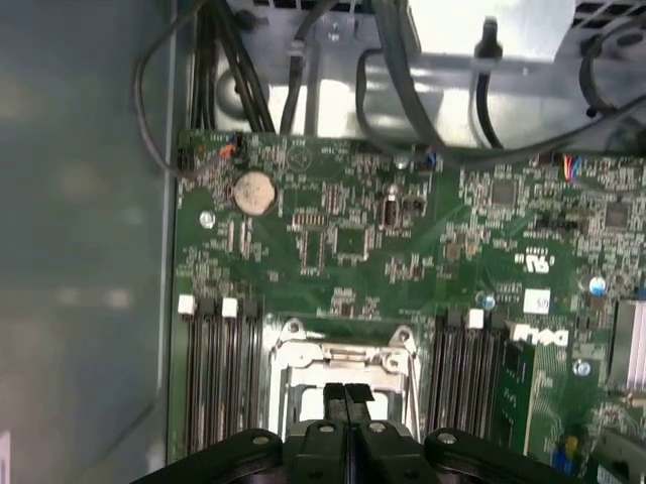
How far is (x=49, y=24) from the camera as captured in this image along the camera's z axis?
109 millimetres

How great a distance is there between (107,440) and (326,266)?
12.0cm

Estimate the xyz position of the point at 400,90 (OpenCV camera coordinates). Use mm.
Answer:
(27, -54, 137)

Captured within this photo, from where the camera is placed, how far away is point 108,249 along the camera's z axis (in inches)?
5.86

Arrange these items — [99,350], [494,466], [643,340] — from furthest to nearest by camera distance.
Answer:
[643,340] → [99,350] → [494,466]

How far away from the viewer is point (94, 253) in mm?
139

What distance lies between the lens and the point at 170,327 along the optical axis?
0.682ft

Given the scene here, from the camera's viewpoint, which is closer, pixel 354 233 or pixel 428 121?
pixel 428 121

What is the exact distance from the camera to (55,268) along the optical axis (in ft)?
0.390

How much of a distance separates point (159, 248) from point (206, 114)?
0.076 m

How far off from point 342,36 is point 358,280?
0.128m

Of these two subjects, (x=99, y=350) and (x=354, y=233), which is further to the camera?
(x=354, y=233)

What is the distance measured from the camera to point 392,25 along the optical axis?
12.5cm

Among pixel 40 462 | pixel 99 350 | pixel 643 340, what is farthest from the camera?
pixel 643 340

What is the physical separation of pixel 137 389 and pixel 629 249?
0.251 m

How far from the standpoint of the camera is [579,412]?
209 mm

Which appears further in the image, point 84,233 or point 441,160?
point 441,160

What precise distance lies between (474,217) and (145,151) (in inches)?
6.28

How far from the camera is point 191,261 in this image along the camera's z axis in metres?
0.206

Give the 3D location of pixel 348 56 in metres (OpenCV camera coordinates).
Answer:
(0.015, -0.101, 0.211)

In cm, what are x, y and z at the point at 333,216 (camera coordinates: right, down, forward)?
(0.6, -1.6, 20.4)

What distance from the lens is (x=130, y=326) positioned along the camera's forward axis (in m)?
0.171

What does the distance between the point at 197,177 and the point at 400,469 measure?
0.535 ft
